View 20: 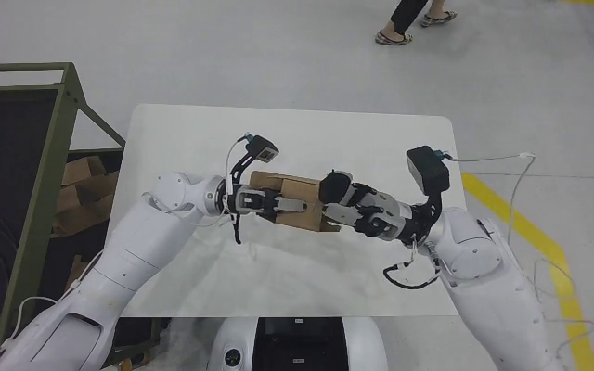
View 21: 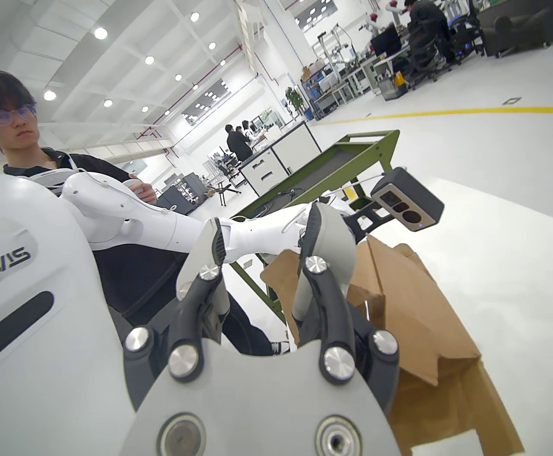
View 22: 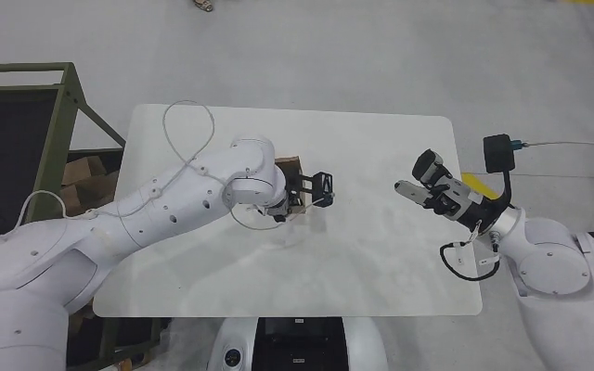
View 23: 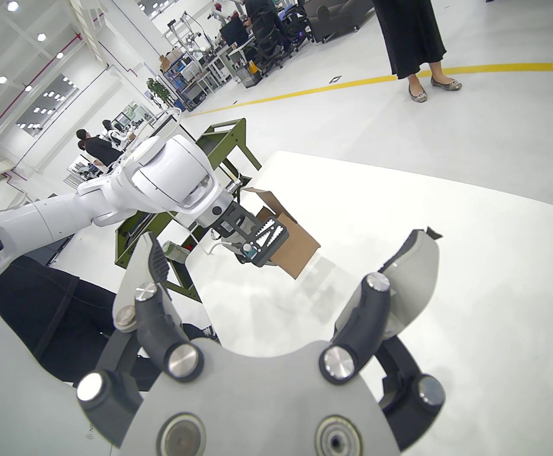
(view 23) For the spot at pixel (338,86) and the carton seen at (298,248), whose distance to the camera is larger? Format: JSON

{"value": "spot at pixel (338,86)"}

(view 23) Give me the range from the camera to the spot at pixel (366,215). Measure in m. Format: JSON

{"value_m": 0.47}

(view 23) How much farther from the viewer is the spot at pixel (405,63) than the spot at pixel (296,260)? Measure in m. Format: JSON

{"value_m": 0.82}

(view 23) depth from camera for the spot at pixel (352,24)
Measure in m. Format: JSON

{"value_m": 2.66}

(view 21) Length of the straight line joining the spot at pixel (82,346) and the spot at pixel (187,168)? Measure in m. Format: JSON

{"value_m": 5.82}

